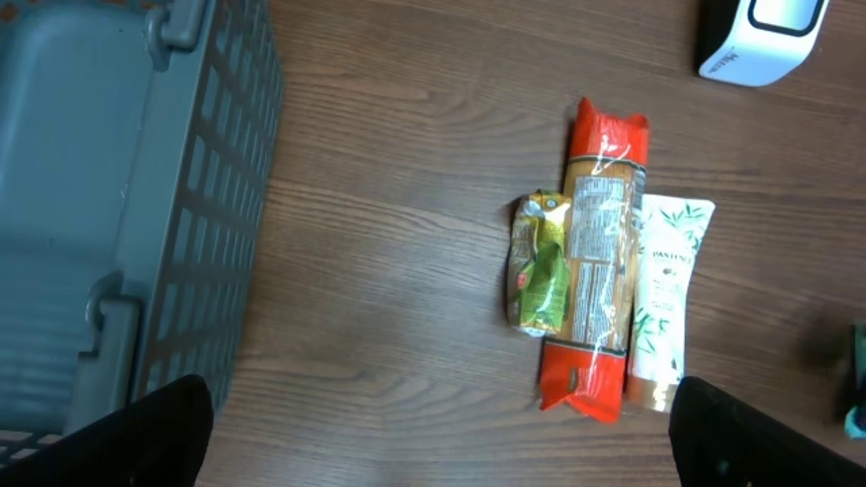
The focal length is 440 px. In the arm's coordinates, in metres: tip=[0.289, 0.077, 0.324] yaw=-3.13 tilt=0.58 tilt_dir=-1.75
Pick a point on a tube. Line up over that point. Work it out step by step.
Tube: pixel (674, 217)
Spot straight below the gripper: (390, 317)
Offset right in the image ≈ 0.282 m
Offset up in the image ≈ 0.101 m
Image right, in the arm's axes = (cos(yaw), sin(yaw)) = (cos(-3.13), sin(-3.13)) = (-1.000, -0.012)
Image up, in the arm's axes = (-sin(yaw), cos(yaw)) = (0.012, -1.000)
Move = offset right * image right + offset up * image up = 0.282 * (-1.000, -0.012) + 0.101 * (0.012, -1.000) = (-0.281, -0.104) m
Target = tip + move = (0.289, 0.077) + (-0.281, -0.104) = (0.008, -0.027) m
Length of the move = sqrt((-0.281)^2 + (-0.104)^2) = 0.300 m
Lined up to begin with (within 0.02 m)? 0.300 >= 0.02, so no
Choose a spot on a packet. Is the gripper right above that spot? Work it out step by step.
Packet: pixel (536, 257)
Spot straight below the gripper: (390, 317)
Offset right in the image ≈ 0.128 m
Offset up in the image ≈ 0.056 m
Image right, in the arm's axes = (cos(yaw), sin(yaw)) = (cos(-3.13), sin(-3.13)) = (-1.000, -0.012)
Image up, in the arm's axes = (-sin(yaw), cos(yaw)) = (0.012, -1.000)
Move = offset right * image right + offset up * image up = 0.128 * (-1.000, -0.012) + 0.056 * (0.012, -1.000) = (-0.127, -0.058) m
Target = tip + move = (0.289, 0.077) + (-0.127, -0.058) = (0.162, 0.019) m
Length of the move = sqrt((-0.127)^2 + (-0.058)^2) = 0.140 m
Lined up (within 0.02 m)? 0.140 >= 0.02, so no
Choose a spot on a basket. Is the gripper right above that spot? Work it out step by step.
Basket: pixel (115, 107)
Spot straight below the gripper: (390, 317)
Offset right in the image ≈ -0.256 m
Offset up in the image ≈ 0.190 m
Image right, in the arm's axes = (cos(yaw), sin(yaw)) = (cos(-3.13), sin(-3.13)) = (-1.000, -0.012)
Image up, in the arm's axes = (-sin(yaw), cos(yaw)) = (0.012, -1.000)
Move = offset right * image right + offset up * image up = -0.256 * (-1.000, -0.012) + 0.190 * (0.012, -1.000) = (0.258, -0.187) m
Target = tip + move = (0.289, 0.077) + (0.258, -0.187) = (0.547, -0.110) m
Length of the move = sqrt(0.258^2 + (-0.187)^2) = 0.319 m
Lined up (within 0.02 m)? 0.319 >= 0.02, so no
